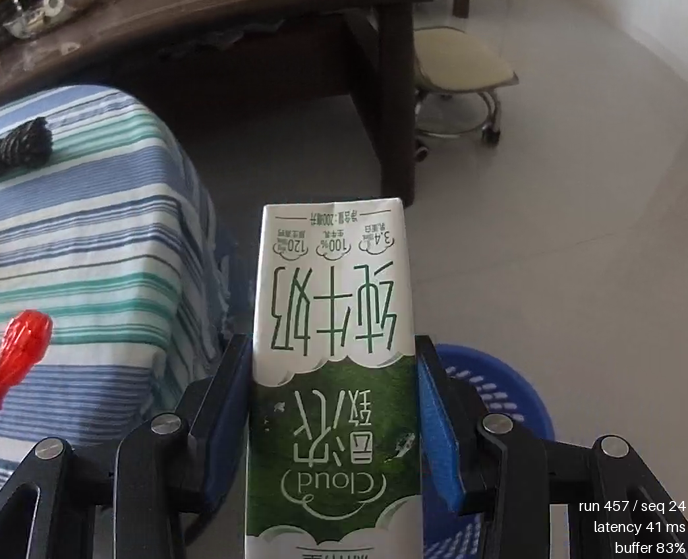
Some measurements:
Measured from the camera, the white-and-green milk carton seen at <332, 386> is eleven centimetres away.
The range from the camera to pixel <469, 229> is eighty-one centimetres.
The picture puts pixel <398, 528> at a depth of nine centimetres.
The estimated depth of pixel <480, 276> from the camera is seventy-six centimetres.
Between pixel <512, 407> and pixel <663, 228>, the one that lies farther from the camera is pixel <663, 228>.
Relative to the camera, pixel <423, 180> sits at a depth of eighty-nine centimetres.
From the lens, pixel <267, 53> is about seventy-eight centimetres away.
